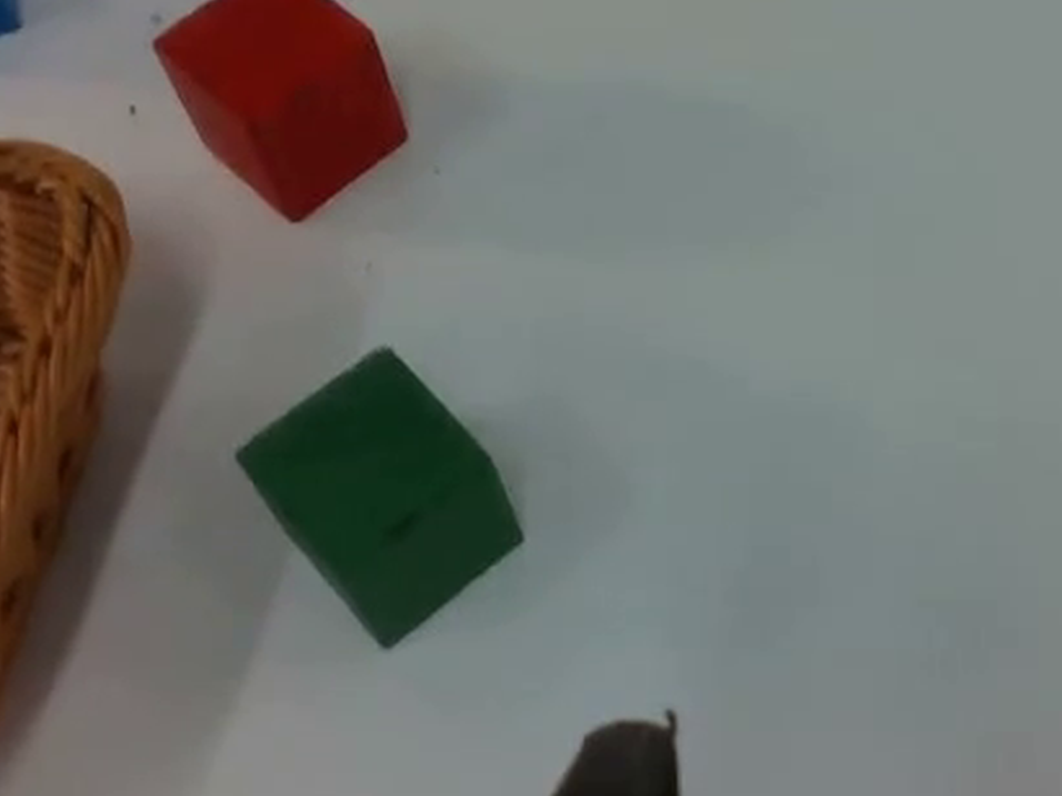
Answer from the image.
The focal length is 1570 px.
Depth comparison between the red cube at (275, 73) and the green cube at (373, 476): which is farther?
Answer: the red cube
What's the minimum gripper opening that fits around the green cube at (373, 476)?
Answer: 4.9 cm
What's the distance from my viewpoint to the basket?
Answer: 44.1 cm
